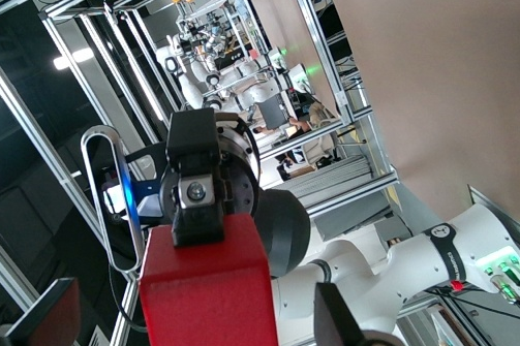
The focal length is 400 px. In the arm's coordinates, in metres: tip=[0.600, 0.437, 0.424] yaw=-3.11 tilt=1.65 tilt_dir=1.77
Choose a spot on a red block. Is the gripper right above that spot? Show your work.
Red block: at (208, 308)
Going straight down, the gripper lands at: (225, 279)
Offset right in the image ≈ 0.005 m (measured in the arm's xy plane; from this camera angle, the point appears left of the landing spot)
Offset up in the image ≈ 0.006 m (measured in the arm's xy plane; from this camera angle, the point appears below the landing spot)
Image right, in the arm's axes = (cos(yaw), sin(yaw)) = (cos(-3.11), sin(-3.11)) = (-1.000, -0.032)
Image up, in the arm's axes = (-sin(yaw), cos(yaw)) = (0.032, -1.000)
Move = offset right × image right + offset up × image up = 0.005 × (-1.000, -0.032) + 0.006 × (0.032, -1.000) = (-0.005, -0.006) m
Target = tip + move = (0.600, 0.437) + (-0.005, -0.006) = (0.595, 0.431) m
Length of the move = √((-0.005)² + (-0.006)²) = 0.008 m
Lined up (within 0.02 m)? 0.008 < 0.02, so yes
